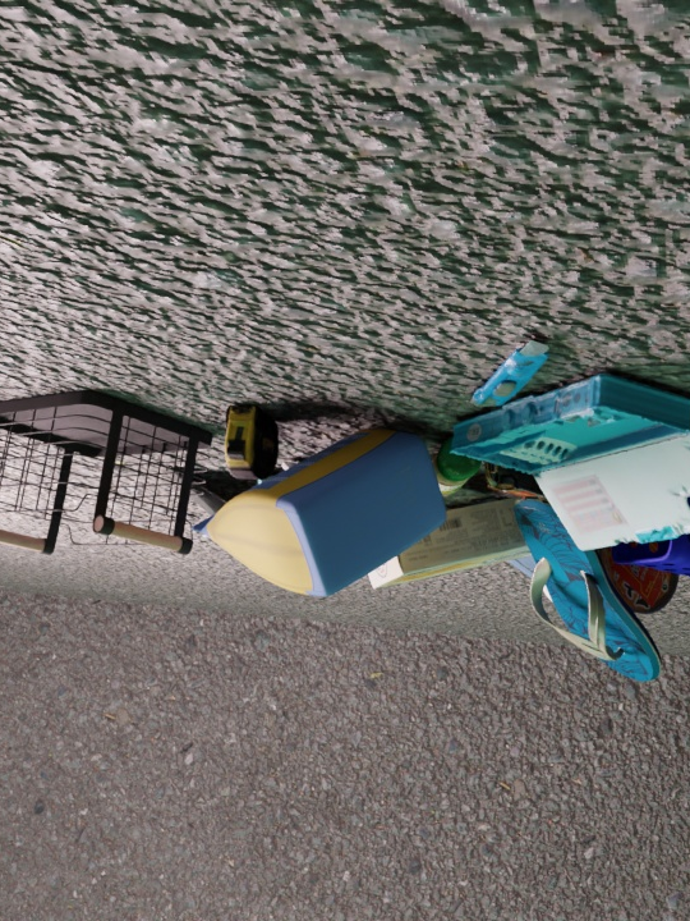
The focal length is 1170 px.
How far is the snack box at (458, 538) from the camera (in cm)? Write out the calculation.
Opposite edges: (367, 576), (525, 542)
Physical size ≈ 17.3 cm
Size in the image = sqrt((525 - 367)^2 + (576 - 542)^2) = 162 px
Depth = focal length * physical size / size in the image = 1170 * 17.3 / 162 = 124.9 cm
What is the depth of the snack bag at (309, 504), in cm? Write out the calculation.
Opposite edges: (236, 560), (429, 454)
Physical size ≈ 20.7 cm
Size in the image = sqrt((429 - 236)^2 + (560 - 454)^2) = 220 px
Depth = focal length * physical size / size in the image = 1170 * 20.7 / 220 = 110.1 cm
